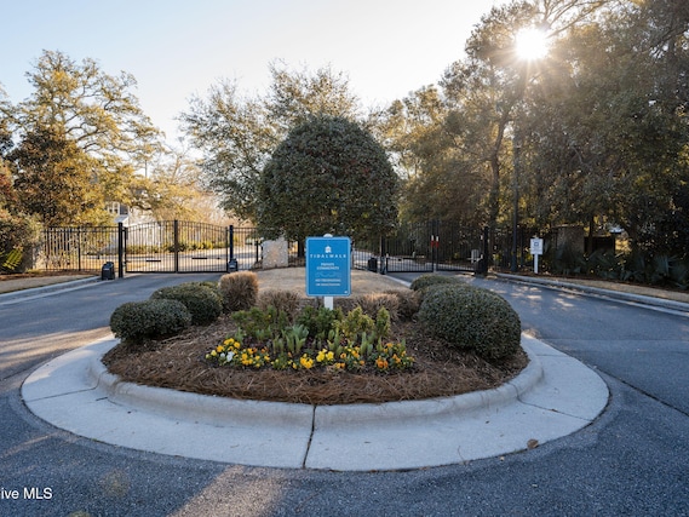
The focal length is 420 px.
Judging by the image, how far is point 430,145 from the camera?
23328 millimetres

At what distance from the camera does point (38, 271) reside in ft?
51.5

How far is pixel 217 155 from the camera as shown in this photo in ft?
72.2

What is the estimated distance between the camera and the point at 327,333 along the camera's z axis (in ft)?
15.9

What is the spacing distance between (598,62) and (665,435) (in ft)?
52.6

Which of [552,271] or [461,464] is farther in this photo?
[552,271]

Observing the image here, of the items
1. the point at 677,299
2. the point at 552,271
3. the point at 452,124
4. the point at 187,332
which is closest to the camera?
the point at 187,332

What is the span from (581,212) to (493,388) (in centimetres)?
1438

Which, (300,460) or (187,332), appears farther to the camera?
(187,332)

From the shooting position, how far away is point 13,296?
33.9ft

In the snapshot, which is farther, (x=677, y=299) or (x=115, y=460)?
(x=677, y=299)

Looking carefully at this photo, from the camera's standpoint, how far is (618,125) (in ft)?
43.7

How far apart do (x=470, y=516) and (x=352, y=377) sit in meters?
1.68

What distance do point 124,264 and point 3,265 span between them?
4.03 meters

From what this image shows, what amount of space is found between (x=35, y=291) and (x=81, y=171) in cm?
1047

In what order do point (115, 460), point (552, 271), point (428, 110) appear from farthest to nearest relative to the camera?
1. point (428, 110)
2. point (552, 271)
3. point (115, 460)

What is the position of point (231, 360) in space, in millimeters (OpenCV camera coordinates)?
(-1146, 1034, 4246)

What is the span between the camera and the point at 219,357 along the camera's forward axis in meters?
4.30

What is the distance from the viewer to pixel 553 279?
1553 cm

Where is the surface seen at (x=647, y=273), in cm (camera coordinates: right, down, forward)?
(986, 48, 1413)

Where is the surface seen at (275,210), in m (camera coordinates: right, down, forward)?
(-1.05, -0.74, 6.38)

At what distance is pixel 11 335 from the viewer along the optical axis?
21.6 feet

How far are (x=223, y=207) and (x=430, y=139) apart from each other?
1195 cm
